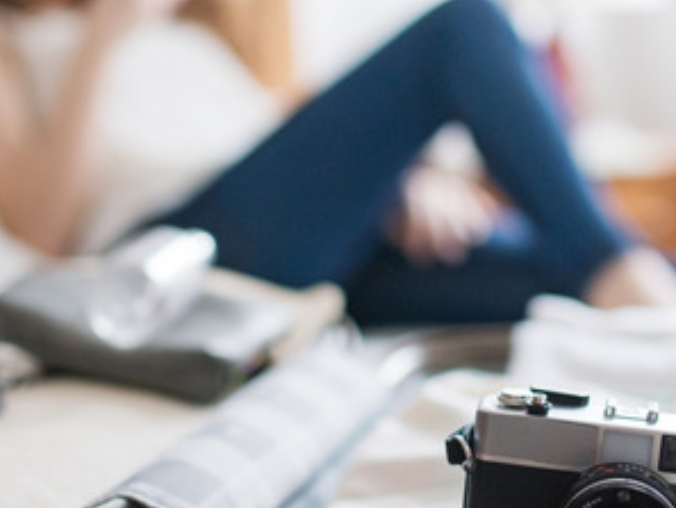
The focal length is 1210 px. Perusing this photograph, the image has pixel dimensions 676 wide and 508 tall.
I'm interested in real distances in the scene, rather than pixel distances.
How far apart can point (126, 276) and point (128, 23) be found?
65 centimetres

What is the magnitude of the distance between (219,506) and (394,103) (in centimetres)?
72

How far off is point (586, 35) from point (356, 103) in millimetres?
1472

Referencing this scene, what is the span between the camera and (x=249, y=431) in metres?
0.80

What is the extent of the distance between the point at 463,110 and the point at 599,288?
0.24 meters

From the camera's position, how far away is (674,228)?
2.21 metres

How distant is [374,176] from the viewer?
1.36 meters

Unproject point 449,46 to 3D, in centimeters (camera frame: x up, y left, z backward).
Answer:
(23, -12, -131)

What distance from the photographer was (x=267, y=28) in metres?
1.94

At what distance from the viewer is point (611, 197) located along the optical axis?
6.80ft

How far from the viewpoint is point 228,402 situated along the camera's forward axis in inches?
33.7

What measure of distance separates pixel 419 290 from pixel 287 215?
0.68ft

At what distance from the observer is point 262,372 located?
39.2 inches

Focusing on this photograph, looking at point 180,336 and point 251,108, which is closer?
point 180,336

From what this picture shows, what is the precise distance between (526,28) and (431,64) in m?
1.10

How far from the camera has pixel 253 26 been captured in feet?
6.30

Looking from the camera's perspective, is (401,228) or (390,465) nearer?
(390,465)

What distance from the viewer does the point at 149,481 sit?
71 centimetres

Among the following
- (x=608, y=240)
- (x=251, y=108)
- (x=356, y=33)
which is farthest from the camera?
(x=356, y=33)

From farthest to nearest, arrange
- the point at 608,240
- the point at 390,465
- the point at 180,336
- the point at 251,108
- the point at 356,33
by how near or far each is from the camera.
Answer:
the point at 356,33 → the point at 251,108 → the point at 608,240 → the point at 180,336 → the point at 390,465

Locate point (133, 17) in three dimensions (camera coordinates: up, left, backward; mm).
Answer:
(304, 262, -1564)

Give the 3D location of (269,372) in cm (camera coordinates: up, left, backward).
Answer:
(-9, 5, -92)

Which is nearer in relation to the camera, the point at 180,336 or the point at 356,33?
the point at 180,336
